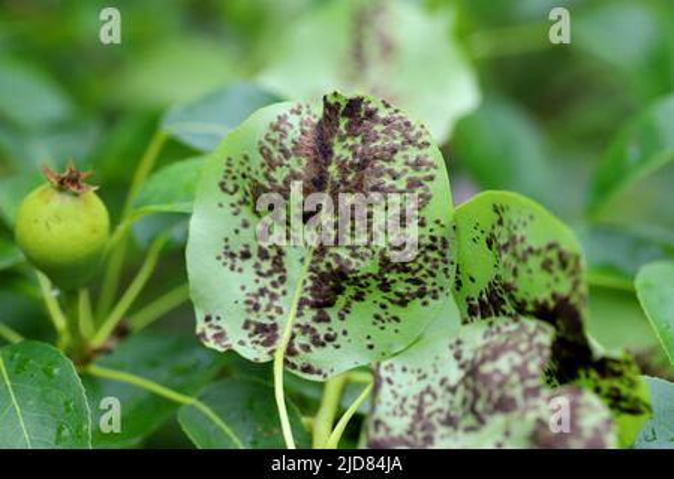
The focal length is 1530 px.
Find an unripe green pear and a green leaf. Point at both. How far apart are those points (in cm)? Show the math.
Unripe green pear: pixel (63, 228), depth ≈ 32.1 cm
Green leaf: pixel (334, 276), depth ≈ 31.6 cm
Gap across the image ≈ 5.8 cm
Depth gap = 32.1 − 31.6 = 0.5 cm
Total distance = √(gap across the image² + depth gap²) = √(5.8² + 0.5²) = 5.8 cm
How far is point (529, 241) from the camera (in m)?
0.29
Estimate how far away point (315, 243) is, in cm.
31.6
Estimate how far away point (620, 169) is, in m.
0.43
